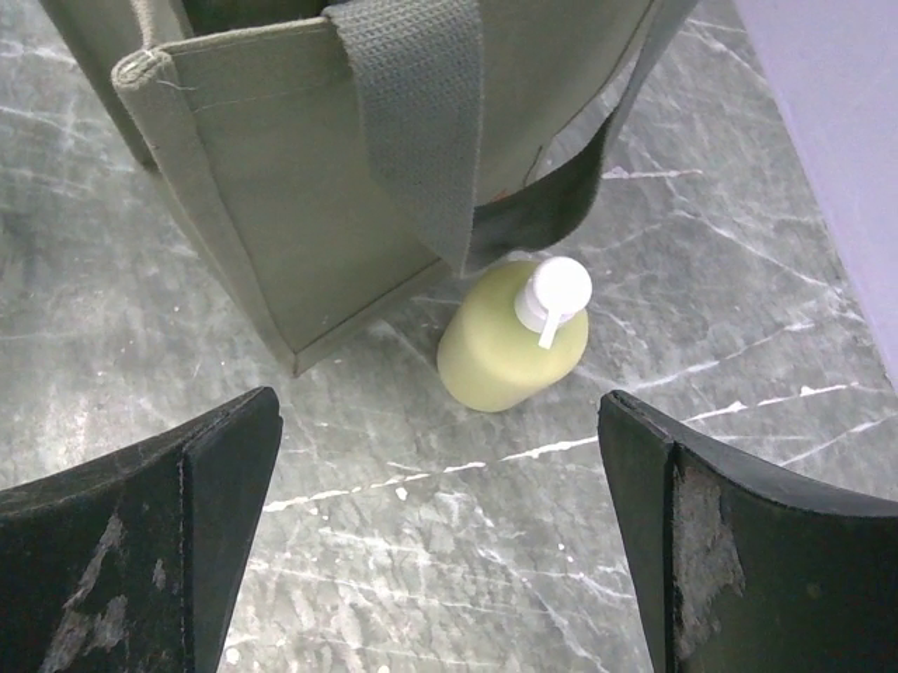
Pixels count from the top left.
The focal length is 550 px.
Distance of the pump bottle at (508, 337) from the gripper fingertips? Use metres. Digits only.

0.16

